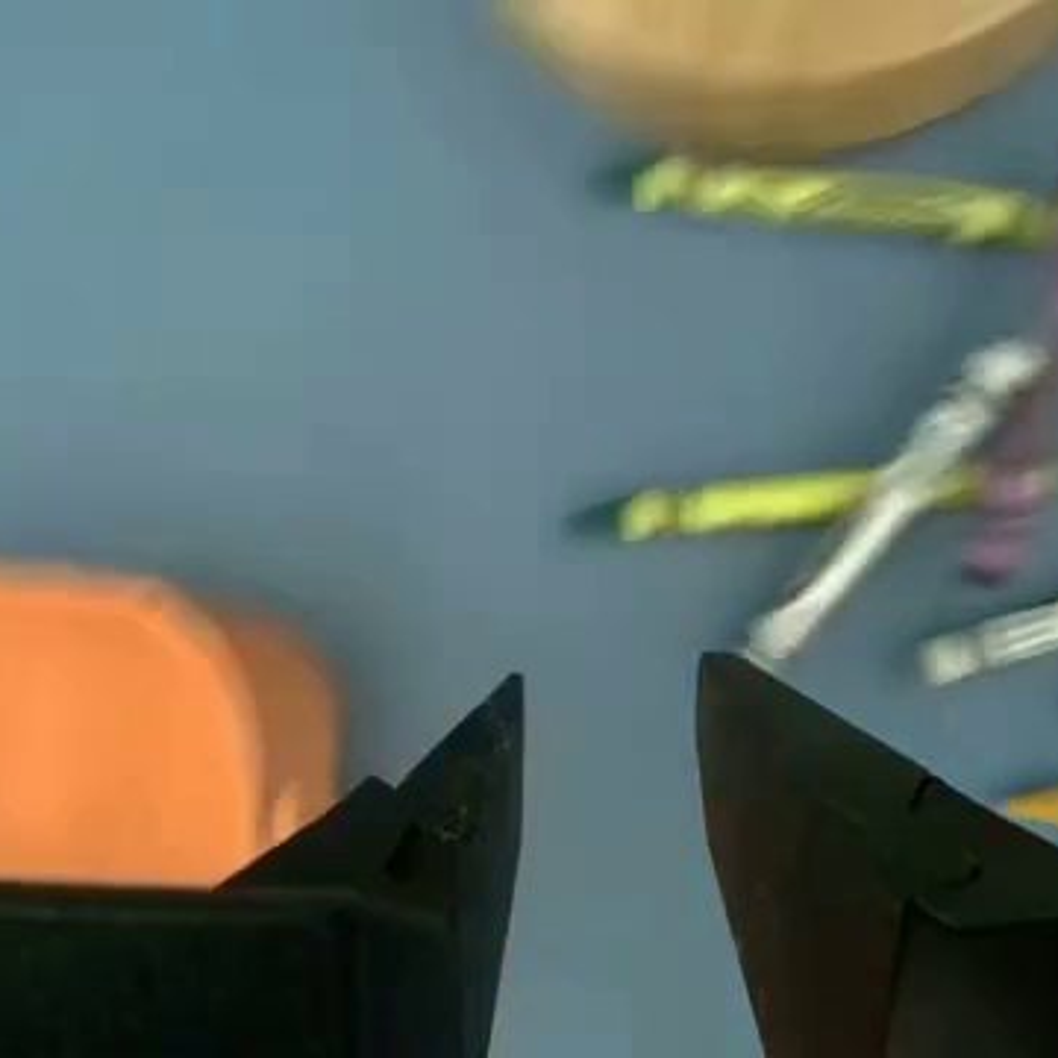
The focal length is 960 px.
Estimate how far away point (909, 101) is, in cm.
17.1
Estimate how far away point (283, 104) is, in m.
0.216
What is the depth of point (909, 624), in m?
0.184
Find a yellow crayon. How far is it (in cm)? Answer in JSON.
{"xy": [950, 210], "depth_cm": 17.8}
